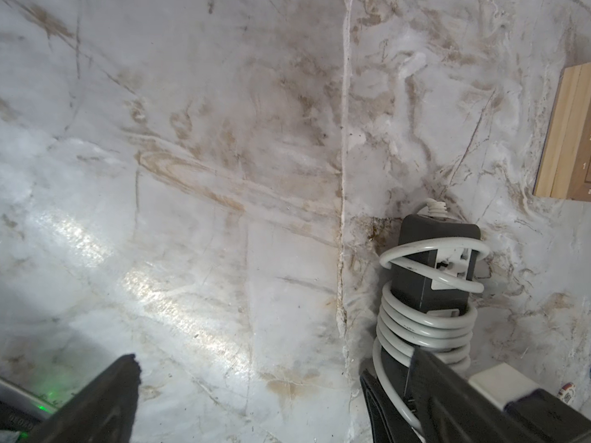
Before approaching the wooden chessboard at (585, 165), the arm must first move 12.1 in right and 0.1 in up.
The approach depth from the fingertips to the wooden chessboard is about 7.9 in.
